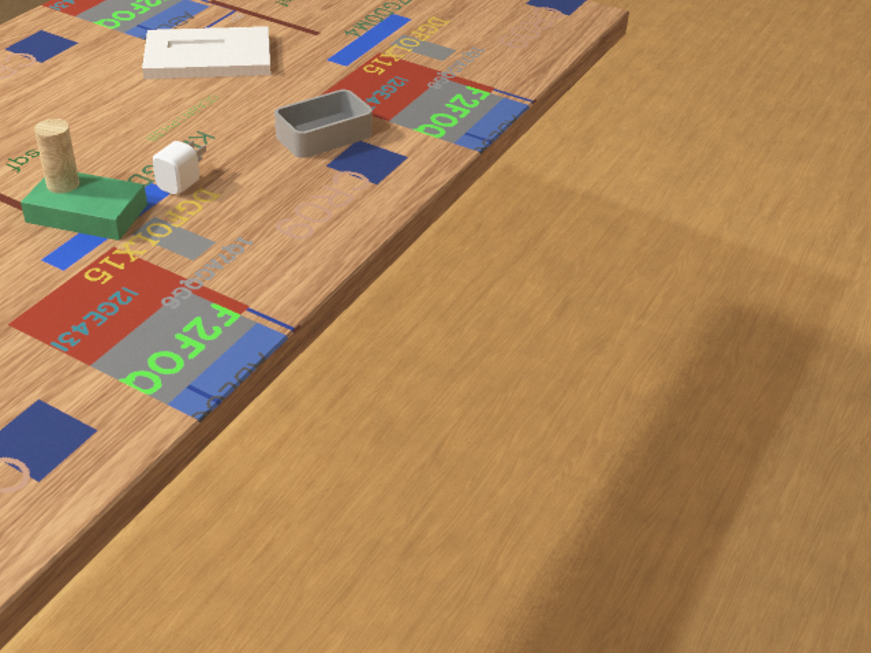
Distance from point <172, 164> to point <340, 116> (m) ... 0.19
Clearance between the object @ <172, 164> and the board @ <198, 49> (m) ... 0.16
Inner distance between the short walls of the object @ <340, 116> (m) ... 0.07
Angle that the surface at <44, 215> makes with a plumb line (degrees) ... 0
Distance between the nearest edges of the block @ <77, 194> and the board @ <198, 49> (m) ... 0.19
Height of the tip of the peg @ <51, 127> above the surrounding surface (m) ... 0.05
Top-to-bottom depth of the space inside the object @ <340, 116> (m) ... 0.02
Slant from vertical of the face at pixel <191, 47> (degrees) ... 86
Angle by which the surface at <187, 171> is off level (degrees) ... 89
